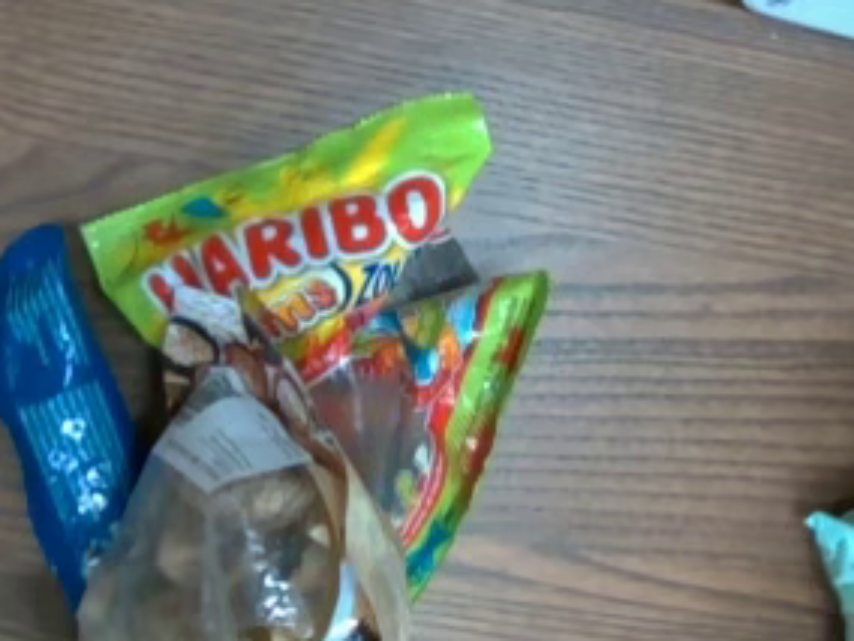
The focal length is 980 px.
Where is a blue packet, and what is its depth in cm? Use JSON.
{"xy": [10, 308], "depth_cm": 30.2}
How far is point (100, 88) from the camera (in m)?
0.351
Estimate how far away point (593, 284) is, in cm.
37.4
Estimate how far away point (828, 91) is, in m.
0.380
